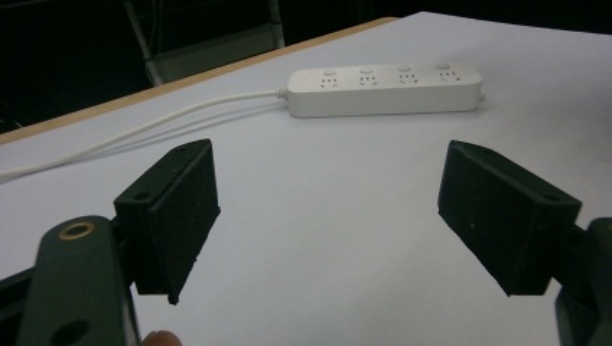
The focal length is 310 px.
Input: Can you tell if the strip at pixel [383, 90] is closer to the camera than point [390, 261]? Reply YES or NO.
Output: NO
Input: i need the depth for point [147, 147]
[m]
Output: Around 0.33 m
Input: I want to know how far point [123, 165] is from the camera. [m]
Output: Around 0.31 m
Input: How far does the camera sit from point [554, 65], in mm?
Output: Around 393 mm
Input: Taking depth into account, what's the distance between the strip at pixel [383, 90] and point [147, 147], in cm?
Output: Around 26 cm
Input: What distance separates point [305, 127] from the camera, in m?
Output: Around 0.33 m
